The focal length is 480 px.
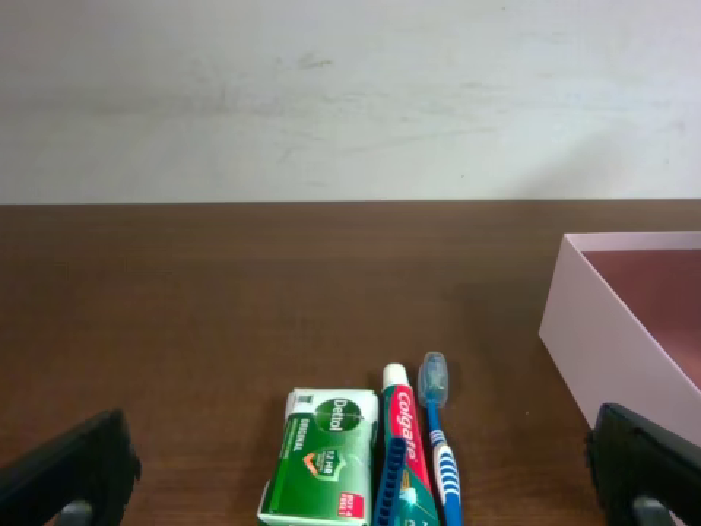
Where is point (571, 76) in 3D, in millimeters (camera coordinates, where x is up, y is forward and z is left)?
(217, 542, -258)

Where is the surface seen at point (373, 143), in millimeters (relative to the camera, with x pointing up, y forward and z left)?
(146, 581, -28)

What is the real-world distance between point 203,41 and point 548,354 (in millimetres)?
470

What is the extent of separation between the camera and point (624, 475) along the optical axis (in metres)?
0.08

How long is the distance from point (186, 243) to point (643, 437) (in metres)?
0.50

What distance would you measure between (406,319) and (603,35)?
0.40 metres

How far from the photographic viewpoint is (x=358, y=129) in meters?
0.57

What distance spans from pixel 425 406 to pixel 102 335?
10.40 inches

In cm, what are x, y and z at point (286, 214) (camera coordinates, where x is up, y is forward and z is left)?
(6.0, 58.6, 7.7)

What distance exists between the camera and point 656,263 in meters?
0.35

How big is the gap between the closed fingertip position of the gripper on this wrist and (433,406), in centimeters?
22.6

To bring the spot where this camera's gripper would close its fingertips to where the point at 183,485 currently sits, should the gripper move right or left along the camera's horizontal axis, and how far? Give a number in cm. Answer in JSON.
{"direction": "left", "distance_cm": 9.8}

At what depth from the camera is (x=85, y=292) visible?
444mm

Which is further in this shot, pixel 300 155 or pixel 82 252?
pixel 300 155

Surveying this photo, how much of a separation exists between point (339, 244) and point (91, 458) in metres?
0.44

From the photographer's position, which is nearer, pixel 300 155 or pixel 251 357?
pixel 251 357

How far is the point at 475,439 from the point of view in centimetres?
29.6

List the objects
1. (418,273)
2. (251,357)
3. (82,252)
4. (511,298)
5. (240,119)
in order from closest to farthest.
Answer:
1. (251,357)
2. (511,298)
3. (418,273)
4. (82,252)
5. (240,119)

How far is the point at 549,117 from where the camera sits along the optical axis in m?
0.56

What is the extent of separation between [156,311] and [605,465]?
0.39 metres

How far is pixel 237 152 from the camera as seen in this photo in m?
0.58

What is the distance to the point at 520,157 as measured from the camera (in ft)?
1.94

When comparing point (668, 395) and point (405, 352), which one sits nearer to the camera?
point (668, 395)

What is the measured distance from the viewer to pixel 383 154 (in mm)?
587

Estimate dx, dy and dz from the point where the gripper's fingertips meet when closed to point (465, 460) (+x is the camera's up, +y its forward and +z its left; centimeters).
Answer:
(-8.5, 18.7, -6.7)

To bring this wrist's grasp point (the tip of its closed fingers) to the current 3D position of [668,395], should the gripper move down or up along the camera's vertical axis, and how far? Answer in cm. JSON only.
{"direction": "down", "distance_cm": 3.0}

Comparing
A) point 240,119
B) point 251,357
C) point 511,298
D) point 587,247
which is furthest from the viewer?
point 240,119
